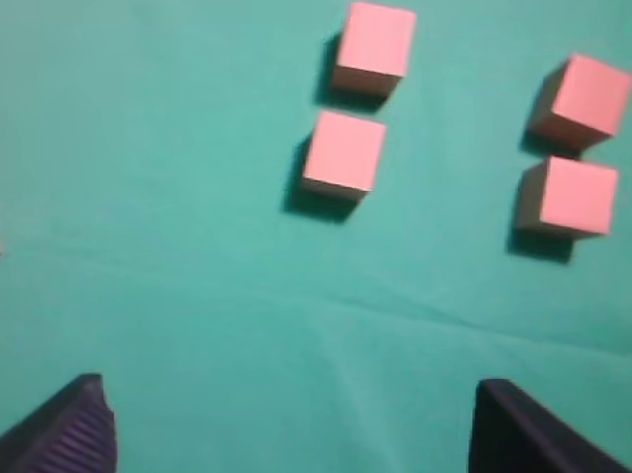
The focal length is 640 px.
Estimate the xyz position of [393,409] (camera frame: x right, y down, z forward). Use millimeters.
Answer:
(34, 77, 289)

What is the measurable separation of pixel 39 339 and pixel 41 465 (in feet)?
0.694

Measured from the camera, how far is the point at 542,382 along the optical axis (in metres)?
0.296

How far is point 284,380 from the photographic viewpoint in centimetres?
28.7

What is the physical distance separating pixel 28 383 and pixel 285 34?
0.198 m

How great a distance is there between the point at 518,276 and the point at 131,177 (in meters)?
0.185

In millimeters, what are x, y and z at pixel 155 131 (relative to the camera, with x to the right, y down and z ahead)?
(-75, -49, 297)

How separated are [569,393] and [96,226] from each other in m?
0.227

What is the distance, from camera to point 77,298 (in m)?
0.284

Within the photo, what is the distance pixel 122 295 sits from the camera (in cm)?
28.6

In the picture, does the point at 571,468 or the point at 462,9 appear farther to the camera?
the point at 462,9

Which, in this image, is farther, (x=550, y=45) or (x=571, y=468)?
(x=550, y=45)

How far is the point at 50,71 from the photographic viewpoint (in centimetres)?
29.7

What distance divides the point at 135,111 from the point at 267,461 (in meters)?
0.170

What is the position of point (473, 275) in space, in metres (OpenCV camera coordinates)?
(0.072, 0.018, 0.300)

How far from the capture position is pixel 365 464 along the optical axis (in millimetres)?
285

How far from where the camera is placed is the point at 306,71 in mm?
306

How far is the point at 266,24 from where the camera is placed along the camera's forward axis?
1.011 feet

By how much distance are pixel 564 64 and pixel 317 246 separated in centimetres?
14.0

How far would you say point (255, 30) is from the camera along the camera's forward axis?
30.8cm

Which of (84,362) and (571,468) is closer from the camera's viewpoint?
(571,468)
